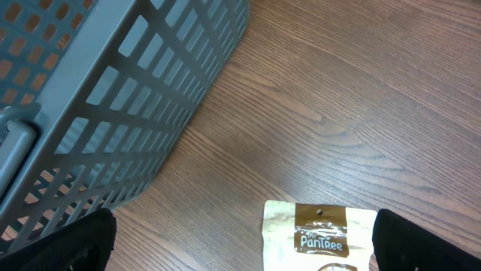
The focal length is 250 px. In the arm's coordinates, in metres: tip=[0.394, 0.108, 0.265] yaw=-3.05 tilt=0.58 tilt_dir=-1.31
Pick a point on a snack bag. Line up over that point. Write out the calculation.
Snack bag: at (318, 235)
Where the gripper would land: (260, 179)
Error right in the image: about 0.079 m
Error up in the image: about -0.077 m
Image right, in the arm's axes = (cos(yaw), sin(yaw)) = (cos(-3.05), sin(-3.05)) = (-0.996, -0.091)
Image up, in the arm's axes = (-sin(yaw), cos(yaw)) = (0.091, -0.996)
Move = error right * image right + error up * image up = 0.079 * (-0.996, -0.091) + (-0.077) * (0.091, -0.996) = (-0.086, 0.070) m
Goal = tip + move = (0.394, 0.108) + (-0.086, 0.070) = (0.308, 0.178) m
Length of the move = sqrt((-0.086)^2 + 0.070^2) = 0.111 m
Lined up before moving (within 0.02 m)? 0.111 >= 0.02, so no
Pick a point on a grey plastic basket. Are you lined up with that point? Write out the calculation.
Grey plastic basket: at (113, 63)
Where the gripper would land: (260, 179)
Error right in the image: about -0.080 m
Error up in the image: about 0.081 m
Image right, in the arm's axes = (cos(yaw), sin(yaw)) = (cos(-3.05), sin(-3.05)) = (-0.996, -0.091)
Image up, in the arm's axes = (-sin(yaw), cos(yaw)) = (0.091, -0.996)
Move = error right * image right + error up * image up = -0.080 * (-0.996, -0.091) + 0.081 * (0.091, -0.996) = (0.087, -0.073) m
Goal = tip + move = (0.394, 0.108) + (0.087, -0.073) = (0.481, 0.035) m
Length of the move = sqrt(0.087^2 + (-0.073)^2) = 0.114 m
Lined up (within 0.02 m)? 0.114 >= 0.02, so no
